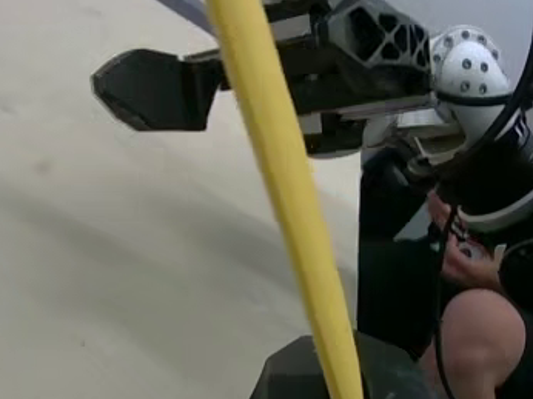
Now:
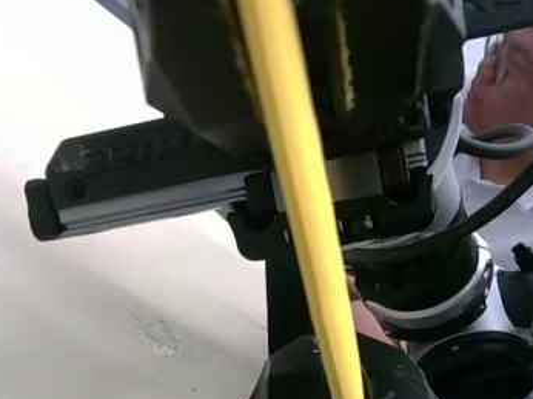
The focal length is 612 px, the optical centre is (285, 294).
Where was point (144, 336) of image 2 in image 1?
[242, 294]
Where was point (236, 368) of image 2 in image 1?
hidden
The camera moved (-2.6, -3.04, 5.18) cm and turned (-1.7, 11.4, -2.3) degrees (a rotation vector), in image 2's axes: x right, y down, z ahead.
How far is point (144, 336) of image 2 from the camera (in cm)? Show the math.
Same point in image 1: (242, 294)
Lens distortion: small
With the camera's turn undone = (242, 294) rotated by (1.7, -11.4, 2.3) degrees = (117, 271)
Shift in y = 271 - 336 = -65 px
Pixels from centre = 271 - 294 = -23 px
Depth = (focal length × move down - pixels from centre × move ahead) / shift = (612 × (-3.04) - (-23) × 5.18) / (-65) = (-1860.48 - (-119.14)) / (-65) = -1741.34 / (-65) = 26.8 cm
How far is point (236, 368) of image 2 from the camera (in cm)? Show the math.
Same point in image 1: hidden, so can't triangulate
Estimated depth ≈ 29.6 cm
